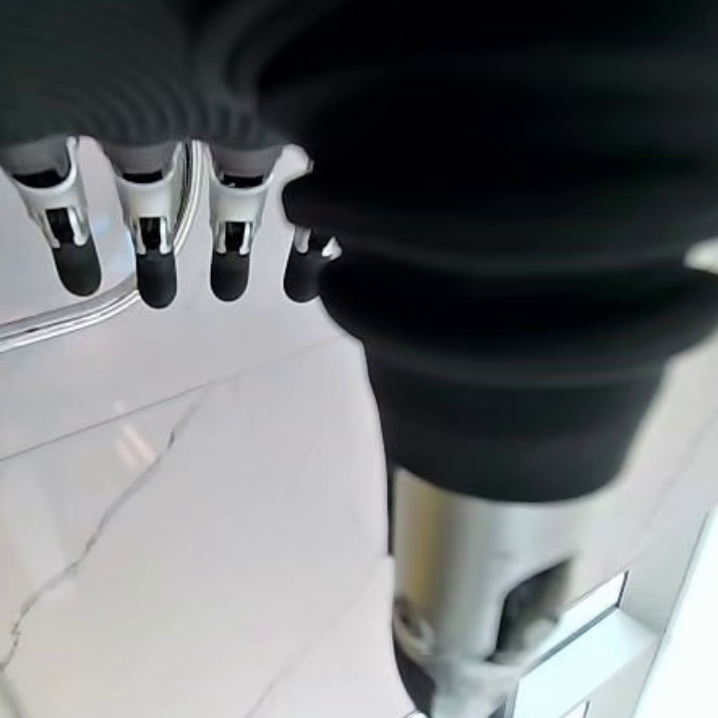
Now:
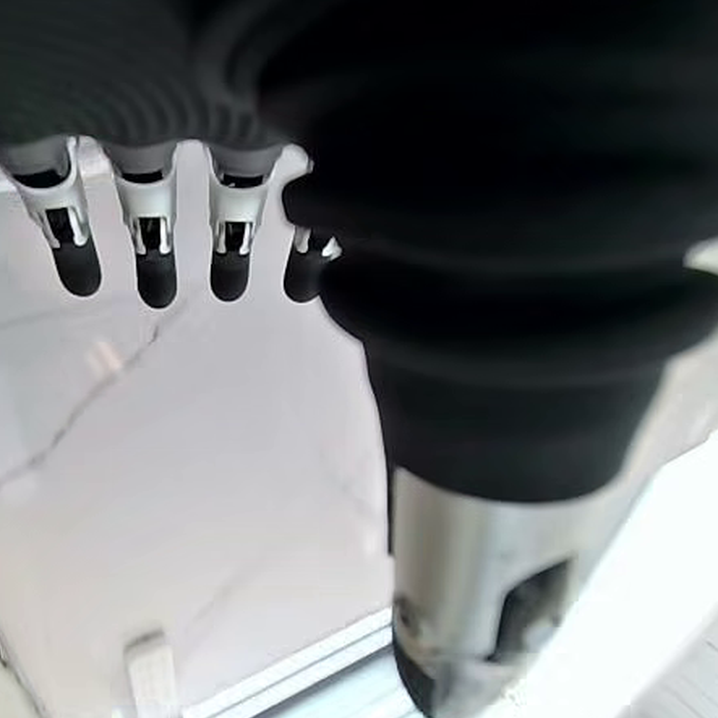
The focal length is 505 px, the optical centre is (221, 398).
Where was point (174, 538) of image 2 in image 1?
[211, 634]
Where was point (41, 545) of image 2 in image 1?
[81, 654]
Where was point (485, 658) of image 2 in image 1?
on the gripper
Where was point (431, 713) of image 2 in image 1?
on the gripper
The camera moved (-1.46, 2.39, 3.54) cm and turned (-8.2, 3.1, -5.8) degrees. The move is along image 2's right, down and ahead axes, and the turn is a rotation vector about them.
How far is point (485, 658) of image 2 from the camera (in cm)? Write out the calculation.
Same point in image 1: it moves with the camera, so can't triangulate
Depth ≈ 7.5 cm
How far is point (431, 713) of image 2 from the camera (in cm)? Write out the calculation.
Same point in image 1: it moves with the camera, so can't triangulate
Depth ≈ 8.7 cm
